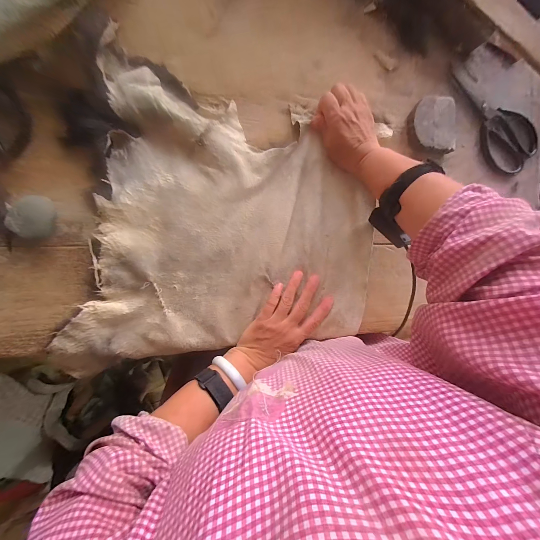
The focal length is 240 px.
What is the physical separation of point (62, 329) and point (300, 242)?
1.147ft

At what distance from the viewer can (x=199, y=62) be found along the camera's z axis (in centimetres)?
37.0

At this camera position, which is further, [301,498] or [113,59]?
[113,59]

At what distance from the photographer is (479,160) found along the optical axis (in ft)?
1.455

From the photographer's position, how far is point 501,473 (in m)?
0.128

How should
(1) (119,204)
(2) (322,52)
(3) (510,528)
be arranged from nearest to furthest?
(3) (510,528) → (1) (119,204) → (2) (322,52)

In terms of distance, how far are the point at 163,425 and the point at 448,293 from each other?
0.305 m

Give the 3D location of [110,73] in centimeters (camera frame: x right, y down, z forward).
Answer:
(-22.5, -27.7, 34.0)

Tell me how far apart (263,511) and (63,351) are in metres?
0.330

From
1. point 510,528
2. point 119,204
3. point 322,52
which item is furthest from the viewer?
point 322,52

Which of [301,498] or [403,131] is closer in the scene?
[301,498]

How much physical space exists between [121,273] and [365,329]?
390mm

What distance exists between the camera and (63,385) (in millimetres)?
1012

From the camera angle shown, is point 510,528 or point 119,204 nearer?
point 510,528

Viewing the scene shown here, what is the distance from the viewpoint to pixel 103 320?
13.25 inches

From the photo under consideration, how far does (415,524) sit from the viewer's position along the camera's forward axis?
0.367 ft

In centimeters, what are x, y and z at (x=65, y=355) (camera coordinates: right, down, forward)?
(-27.6, 11.5, 32.6)

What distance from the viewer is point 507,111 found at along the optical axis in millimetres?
441

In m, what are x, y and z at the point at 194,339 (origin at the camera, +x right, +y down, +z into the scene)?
(-0.113, 0.104, 0.359)

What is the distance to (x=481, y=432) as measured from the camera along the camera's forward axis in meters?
0.147

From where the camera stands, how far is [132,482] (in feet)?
0.690

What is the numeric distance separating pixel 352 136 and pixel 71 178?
407 millimetres

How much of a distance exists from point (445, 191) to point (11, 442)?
4.807 feet
